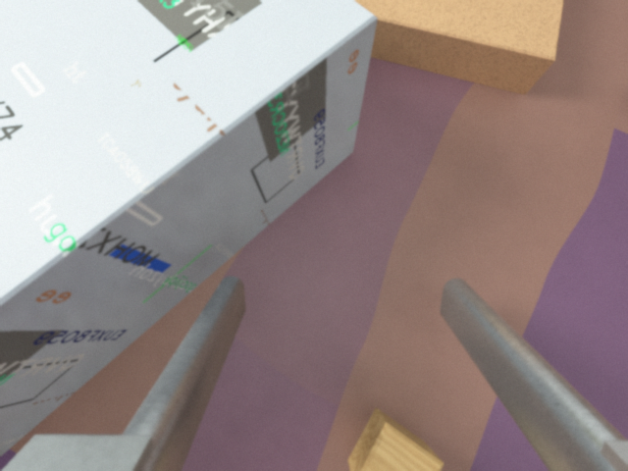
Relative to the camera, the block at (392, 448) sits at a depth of 0.090 meters.
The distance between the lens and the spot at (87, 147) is 0.069 meters.
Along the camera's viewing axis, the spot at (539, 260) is 0.125 meters out.
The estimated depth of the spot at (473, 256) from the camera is 0.127 meters.
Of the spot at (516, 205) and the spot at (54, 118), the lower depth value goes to the spot at (54, 118).
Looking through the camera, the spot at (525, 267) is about 0.125 meters away.
